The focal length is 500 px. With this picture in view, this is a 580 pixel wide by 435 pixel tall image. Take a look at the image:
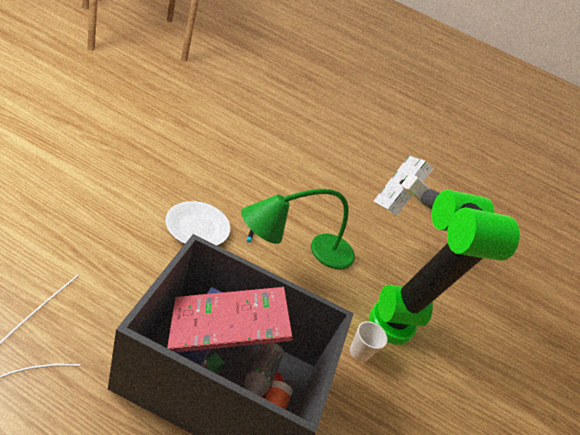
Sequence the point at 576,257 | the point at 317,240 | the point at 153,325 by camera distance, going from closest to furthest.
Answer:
1. the point at 153,325
2. the point at 317,240
3. the point at 576,257

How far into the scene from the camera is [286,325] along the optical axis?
0.98 meters

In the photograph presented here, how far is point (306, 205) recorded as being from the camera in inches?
66.68

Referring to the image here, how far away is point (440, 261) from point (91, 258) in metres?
0.86

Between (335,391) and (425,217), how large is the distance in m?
0.87

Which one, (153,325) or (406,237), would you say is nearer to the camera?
(153,325)

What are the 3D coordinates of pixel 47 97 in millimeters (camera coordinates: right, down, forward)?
(-825, -410, 1691)

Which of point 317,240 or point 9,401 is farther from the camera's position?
point 317,240

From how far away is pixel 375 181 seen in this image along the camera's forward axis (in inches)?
76.06

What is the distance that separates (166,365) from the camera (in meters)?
0.91

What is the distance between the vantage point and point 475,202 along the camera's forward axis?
1208 millimetres

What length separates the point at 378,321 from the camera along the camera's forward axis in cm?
136.5

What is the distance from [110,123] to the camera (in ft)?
5.54

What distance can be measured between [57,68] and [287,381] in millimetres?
1422

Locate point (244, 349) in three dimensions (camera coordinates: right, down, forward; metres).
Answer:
(-0.109, 0.318, 1.209)

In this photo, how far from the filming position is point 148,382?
96.8cm

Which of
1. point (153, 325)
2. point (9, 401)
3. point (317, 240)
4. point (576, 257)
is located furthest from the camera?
point (576, 257)

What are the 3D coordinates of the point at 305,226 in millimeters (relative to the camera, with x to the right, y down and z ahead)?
(48, 29, 1613)

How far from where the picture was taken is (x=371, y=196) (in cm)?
185.3

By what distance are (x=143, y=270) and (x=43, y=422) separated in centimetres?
43.2

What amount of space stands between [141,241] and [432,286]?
76.8 cm

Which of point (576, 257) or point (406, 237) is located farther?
point (576, 257)

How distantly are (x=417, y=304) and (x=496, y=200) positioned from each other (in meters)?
1.04
